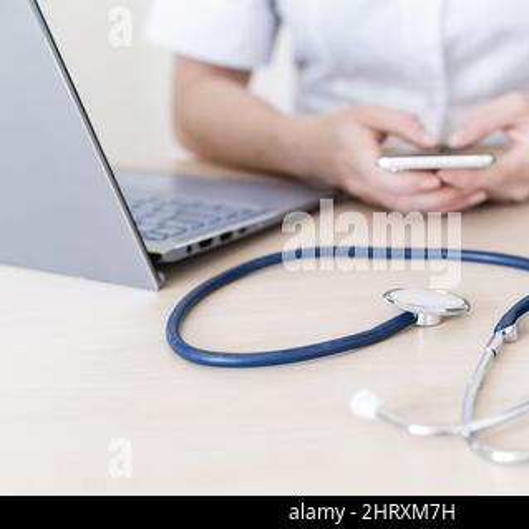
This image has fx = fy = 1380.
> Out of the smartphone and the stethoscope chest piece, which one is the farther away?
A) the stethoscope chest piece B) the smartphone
B
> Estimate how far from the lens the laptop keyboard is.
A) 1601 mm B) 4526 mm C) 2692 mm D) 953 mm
D
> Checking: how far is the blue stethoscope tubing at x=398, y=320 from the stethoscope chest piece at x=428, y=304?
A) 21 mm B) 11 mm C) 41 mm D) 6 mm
A
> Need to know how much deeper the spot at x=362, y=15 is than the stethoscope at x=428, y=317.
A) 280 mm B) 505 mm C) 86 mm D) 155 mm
B
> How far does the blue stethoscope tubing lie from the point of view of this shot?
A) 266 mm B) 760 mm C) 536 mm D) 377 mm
B
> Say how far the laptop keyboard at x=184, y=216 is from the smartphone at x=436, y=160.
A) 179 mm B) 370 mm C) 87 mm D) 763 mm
A
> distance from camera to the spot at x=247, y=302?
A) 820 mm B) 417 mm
A
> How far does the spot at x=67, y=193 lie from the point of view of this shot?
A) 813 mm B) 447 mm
A
